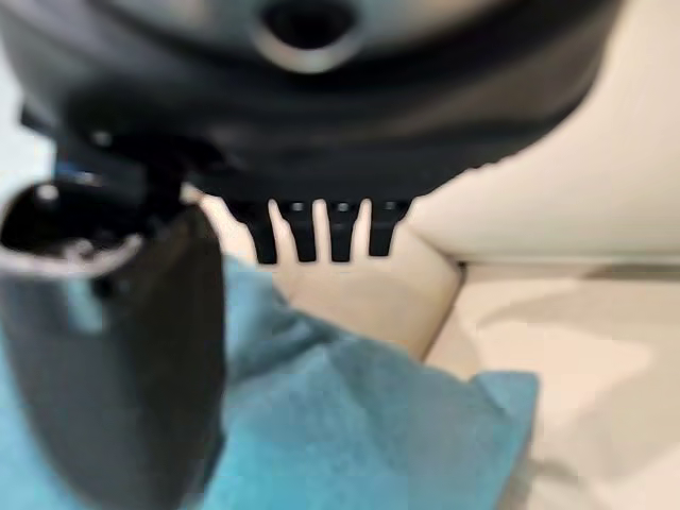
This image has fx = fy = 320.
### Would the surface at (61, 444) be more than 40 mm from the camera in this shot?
yes

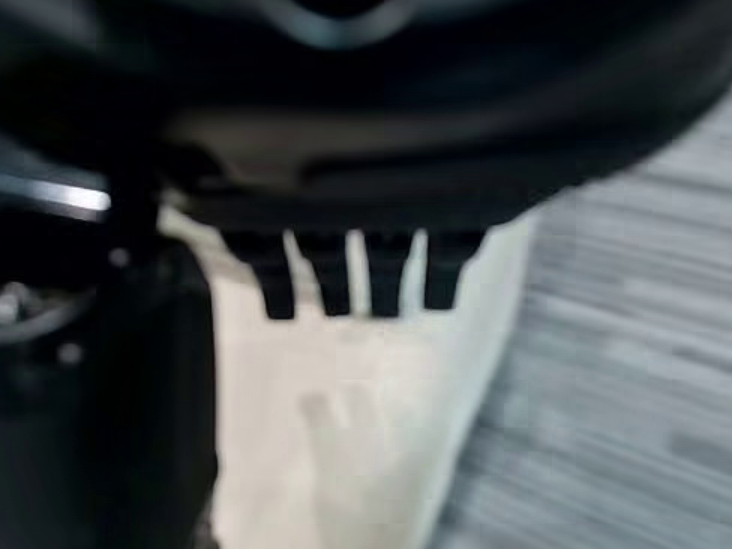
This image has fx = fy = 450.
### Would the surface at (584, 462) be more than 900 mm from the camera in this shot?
no

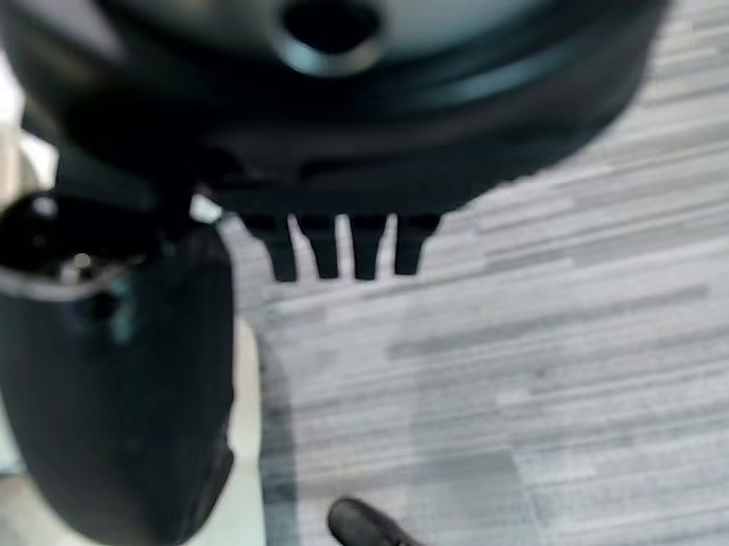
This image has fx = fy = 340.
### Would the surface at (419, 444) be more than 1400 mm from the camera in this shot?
no

